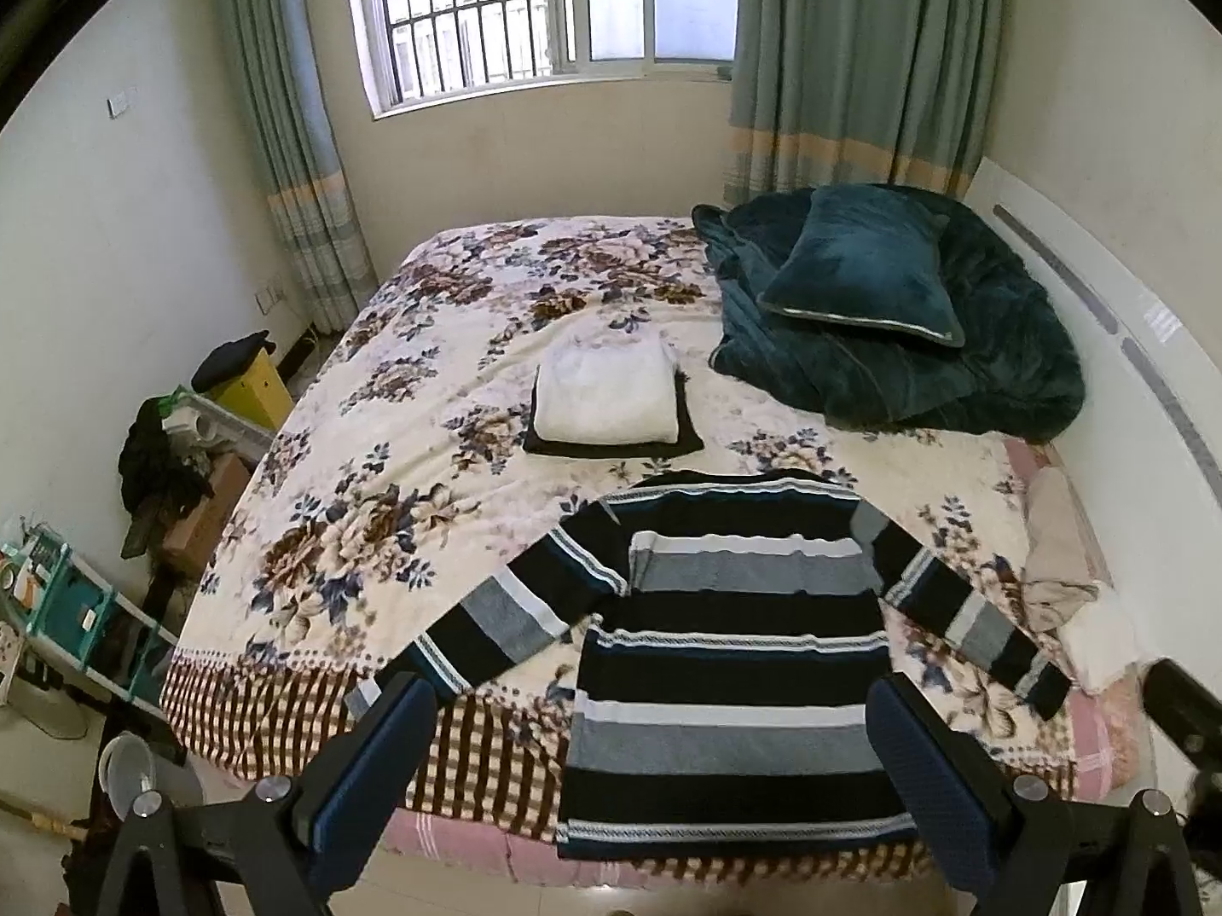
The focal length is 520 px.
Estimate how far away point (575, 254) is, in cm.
134.5
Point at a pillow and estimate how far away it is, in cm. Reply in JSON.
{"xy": [864, 256], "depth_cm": 88.6}
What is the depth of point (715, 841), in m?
0.55
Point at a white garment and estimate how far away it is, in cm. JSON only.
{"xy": [608, 387], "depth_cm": 89.6}
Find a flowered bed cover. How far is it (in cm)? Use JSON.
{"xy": [395, 487], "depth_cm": 88.0}
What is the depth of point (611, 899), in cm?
87.4
